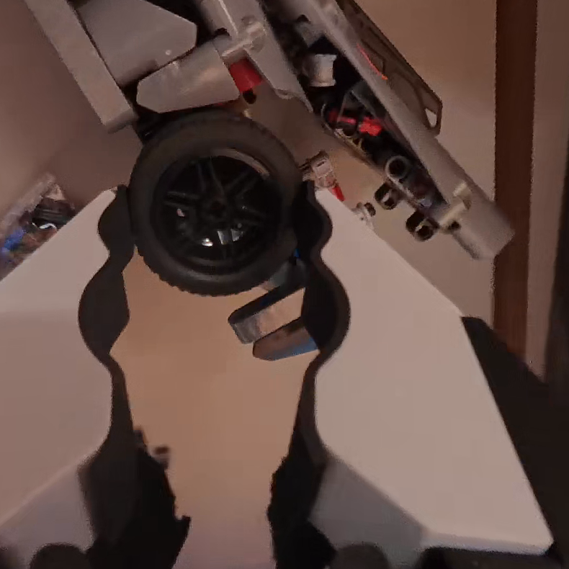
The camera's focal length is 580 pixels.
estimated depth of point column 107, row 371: 8 cm
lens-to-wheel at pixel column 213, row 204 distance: 14 cm
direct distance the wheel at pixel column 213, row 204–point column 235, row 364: 18 cm
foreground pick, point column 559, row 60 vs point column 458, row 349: Point column 458, row 349
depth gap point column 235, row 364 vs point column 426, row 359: 21 cm
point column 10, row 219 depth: 24 cm
